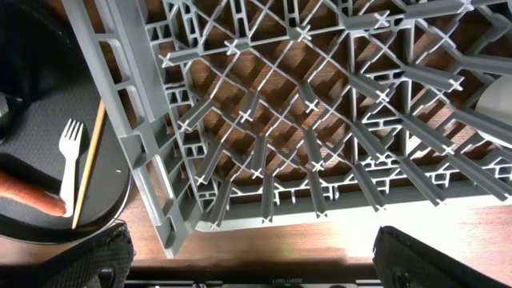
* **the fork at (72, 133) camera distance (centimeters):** 32.6
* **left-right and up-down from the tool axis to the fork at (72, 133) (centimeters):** 23.1 left; 5.2 down
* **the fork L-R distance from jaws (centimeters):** 23.1 left
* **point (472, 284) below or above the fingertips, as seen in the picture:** below
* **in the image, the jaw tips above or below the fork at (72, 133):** below
